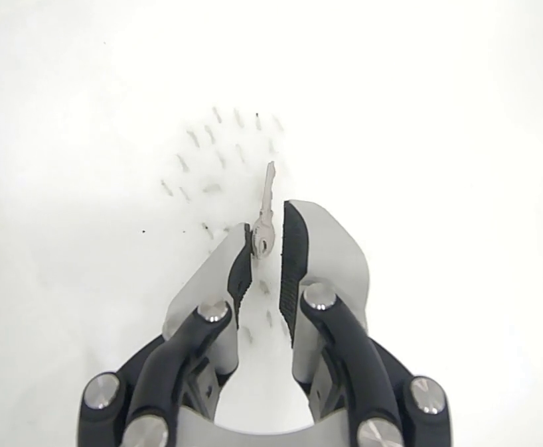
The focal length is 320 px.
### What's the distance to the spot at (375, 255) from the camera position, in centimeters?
Approx. 15.5 cm

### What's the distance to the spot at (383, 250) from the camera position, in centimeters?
Approx. 15.6 cm

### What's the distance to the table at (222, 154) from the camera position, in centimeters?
Approx. 13.3 cm

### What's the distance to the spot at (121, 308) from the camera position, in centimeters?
Approx. 12.7 cm

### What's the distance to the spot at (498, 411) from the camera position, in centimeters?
Approx. 18.3 cm

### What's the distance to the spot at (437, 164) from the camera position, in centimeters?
Approx. 16.2 cm

